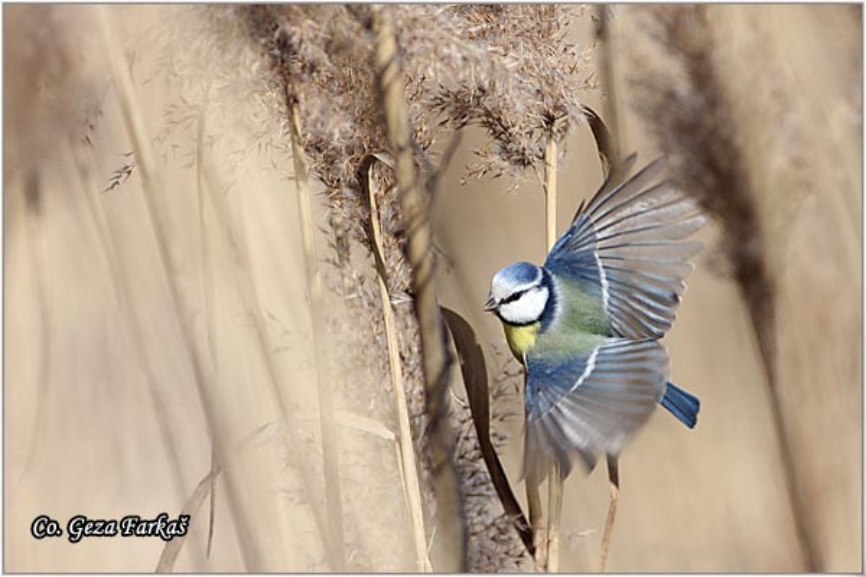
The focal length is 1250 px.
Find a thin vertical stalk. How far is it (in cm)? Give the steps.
Pixel: (423, 289)
Edge pixels: (380, 7), (458, 570)
Apparent size = sqrt((458 - 380)^2 + (570 - 7)^2) = 568 px
Physical size ≈ 25.0 cm
Distance from the camera = focal length * physical size / apparent size = 1250 * 25.0 / 568 = 55.0 cm
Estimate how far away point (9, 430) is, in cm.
67.6
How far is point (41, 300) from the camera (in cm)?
69.7
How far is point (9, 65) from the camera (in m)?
0.644
